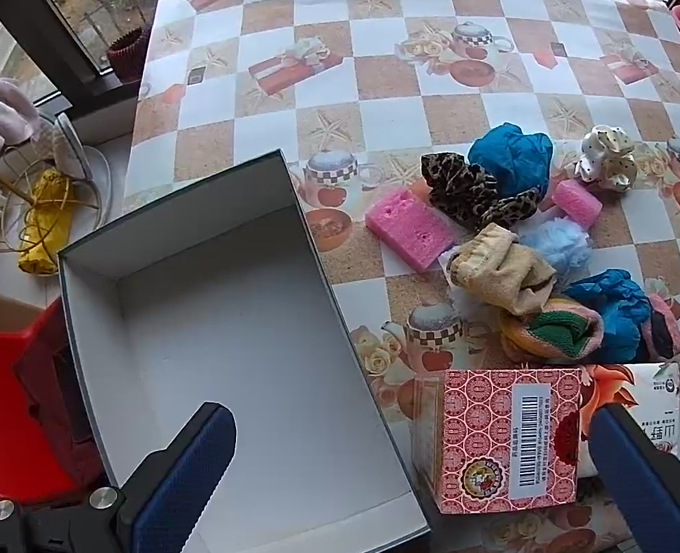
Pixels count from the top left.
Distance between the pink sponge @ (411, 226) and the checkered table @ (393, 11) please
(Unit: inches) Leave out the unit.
11.4
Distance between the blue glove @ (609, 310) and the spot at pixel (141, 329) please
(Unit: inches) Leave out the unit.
16.2
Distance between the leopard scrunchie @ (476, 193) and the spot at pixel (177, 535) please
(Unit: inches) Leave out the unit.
12.4
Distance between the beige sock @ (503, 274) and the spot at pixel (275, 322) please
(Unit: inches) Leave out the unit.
7.6
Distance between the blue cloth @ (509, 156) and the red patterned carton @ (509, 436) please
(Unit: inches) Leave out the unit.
9.5
